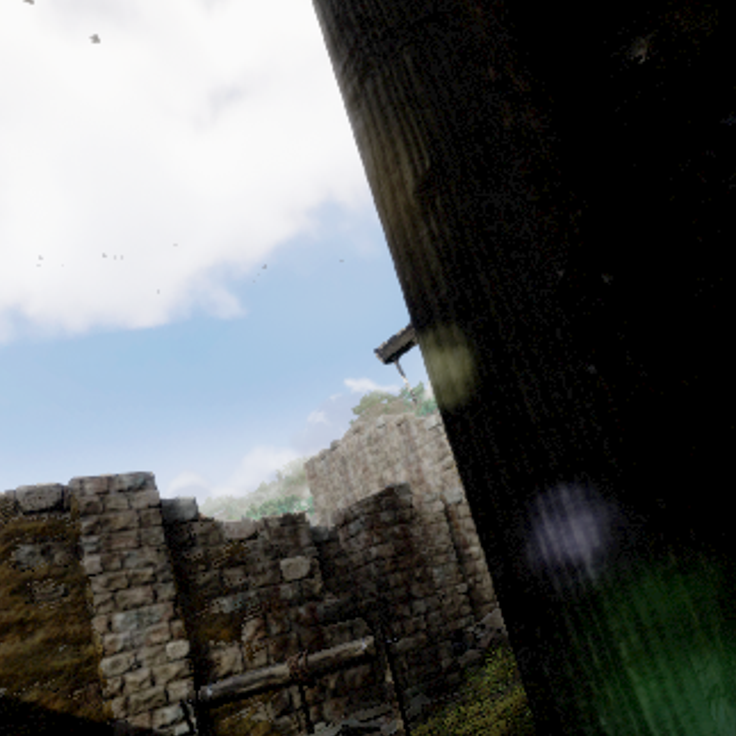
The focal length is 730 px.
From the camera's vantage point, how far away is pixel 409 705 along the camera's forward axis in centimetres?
1311

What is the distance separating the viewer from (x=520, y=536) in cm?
134

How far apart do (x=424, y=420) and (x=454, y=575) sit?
9.92 meters

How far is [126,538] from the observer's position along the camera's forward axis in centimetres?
1308

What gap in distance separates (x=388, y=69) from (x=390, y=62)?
16 mm

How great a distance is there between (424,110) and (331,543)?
20.0 metres

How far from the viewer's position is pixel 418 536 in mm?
15955

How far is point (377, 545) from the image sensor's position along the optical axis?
1536cm

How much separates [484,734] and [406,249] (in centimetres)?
786

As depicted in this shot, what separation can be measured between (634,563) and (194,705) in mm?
7891

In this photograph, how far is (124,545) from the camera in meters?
13.0

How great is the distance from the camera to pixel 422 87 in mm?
1733

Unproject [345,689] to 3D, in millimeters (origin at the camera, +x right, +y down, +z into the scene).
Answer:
(-424, 6315, 13984)

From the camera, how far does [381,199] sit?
1799mm

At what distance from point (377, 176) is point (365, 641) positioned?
7.04m

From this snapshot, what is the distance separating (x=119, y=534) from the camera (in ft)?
42.9

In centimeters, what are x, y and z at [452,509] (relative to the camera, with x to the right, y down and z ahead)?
(280, 469, 2345)

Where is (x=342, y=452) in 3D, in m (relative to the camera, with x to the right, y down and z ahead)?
(-1.08, 4.32, 36.53)
